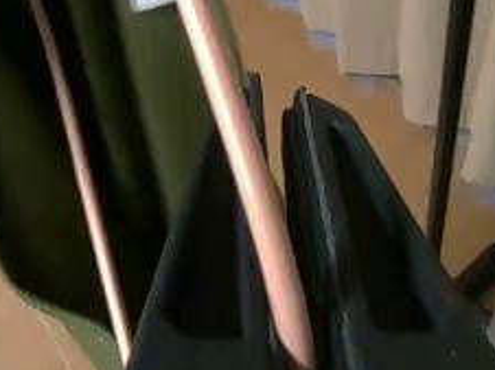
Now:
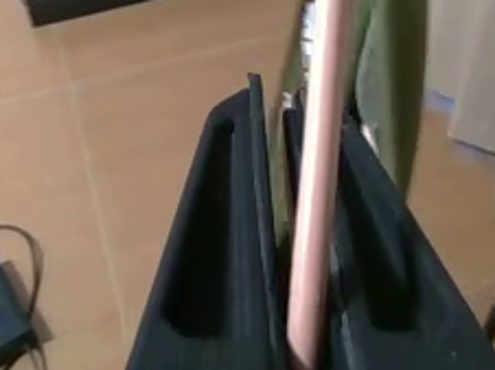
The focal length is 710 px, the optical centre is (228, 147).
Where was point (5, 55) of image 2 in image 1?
out of view
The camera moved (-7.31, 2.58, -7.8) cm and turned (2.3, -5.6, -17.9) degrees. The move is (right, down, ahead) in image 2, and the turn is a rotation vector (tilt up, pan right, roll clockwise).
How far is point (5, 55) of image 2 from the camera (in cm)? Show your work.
Match in image 1: out of view, so can't triangulate
Depth ~ 183.4 cm
